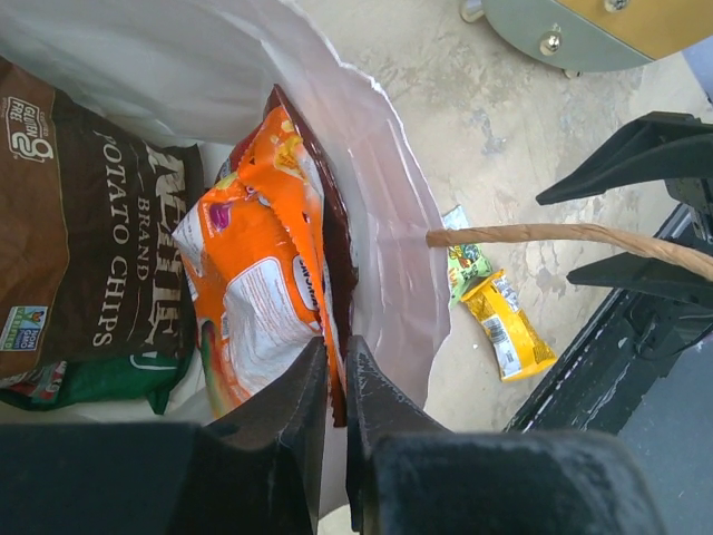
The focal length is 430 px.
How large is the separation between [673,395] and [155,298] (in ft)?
2.131

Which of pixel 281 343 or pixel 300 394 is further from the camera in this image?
pixel 281 343

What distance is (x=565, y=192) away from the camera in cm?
28.3

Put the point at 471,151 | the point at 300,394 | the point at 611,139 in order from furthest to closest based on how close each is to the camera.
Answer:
1. the point at 471,151
2. the point at 611,139
3. the point at 300,394

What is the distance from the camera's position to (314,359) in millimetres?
118

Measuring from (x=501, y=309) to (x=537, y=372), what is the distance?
0.095m

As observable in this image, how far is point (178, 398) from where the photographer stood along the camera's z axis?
0.370 metres

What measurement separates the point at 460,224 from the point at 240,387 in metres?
0.351

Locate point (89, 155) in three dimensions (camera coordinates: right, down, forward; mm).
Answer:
(-166, -71, 262)

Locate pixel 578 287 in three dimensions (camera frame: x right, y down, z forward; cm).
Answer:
(27.1, 2.0, 53.8)

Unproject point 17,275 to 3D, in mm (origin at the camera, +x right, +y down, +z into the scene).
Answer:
(-174, 2, 217)

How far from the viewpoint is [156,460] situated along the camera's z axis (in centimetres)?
3.3

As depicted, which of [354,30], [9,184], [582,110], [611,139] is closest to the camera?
[9,184]

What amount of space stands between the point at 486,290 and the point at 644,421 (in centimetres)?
30.9

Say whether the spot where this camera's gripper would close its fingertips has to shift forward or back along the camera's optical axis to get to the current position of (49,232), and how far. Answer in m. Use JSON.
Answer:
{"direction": "forward", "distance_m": 0.084}

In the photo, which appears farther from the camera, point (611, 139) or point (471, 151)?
point (471, 151)

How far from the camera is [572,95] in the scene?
539mm

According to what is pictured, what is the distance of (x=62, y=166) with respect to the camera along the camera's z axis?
24.5 centimetres

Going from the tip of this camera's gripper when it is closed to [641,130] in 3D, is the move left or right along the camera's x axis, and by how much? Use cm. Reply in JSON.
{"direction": "right", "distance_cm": 18.3}

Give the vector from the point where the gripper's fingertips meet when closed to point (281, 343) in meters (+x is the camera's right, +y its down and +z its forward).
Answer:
(-0.021, 0.001, 0.007)

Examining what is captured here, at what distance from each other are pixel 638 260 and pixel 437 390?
245 millimetres

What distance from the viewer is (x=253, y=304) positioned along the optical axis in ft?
0.502

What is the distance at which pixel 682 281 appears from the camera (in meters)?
0.259

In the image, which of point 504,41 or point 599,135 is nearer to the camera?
point 504,41

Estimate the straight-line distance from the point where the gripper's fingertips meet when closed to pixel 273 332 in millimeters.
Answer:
24

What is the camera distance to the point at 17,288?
0.712 feet

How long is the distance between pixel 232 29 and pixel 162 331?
0.226 metres
